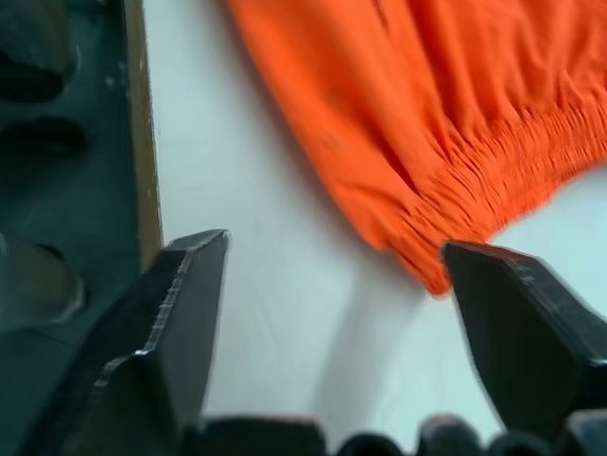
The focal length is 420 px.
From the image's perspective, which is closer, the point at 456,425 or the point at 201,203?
the point at 456,425

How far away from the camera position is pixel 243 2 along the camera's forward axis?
14.1cm

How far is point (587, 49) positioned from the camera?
0.176 metres

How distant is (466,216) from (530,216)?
46 mm

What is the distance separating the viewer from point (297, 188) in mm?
145

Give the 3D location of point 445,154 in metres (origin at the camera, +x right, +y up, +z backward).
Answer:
(0.052, 0.027, -0.152)

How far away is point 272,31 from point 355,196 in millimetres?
64

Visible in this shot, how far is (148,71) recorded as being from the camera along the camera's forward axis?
0.448ft

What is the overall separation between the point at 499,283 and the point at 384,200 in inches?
2.77

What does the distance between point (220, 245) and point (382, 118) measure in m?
0.077

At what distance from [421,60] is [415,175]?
0.154 ft

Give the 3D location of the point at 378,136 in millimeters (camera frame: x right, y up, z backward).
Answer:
(26, 32, -145)

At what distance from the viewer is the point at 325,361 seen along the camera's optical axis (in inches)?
5.57

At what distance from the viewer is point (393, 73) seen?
146 mm

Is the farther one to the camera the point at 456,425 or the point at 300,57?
the point at 300,57

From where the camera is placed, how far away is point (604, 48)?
0.178 metres

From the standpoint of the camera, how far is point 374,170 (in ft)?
0.469

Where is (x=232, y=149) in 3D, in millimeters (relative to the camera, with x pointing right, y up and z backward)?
(-24, 27, -142)

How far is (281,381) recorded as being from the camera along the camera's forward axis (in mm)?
134

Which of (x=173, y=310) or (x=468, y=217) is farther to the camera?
(x=468, y=217)
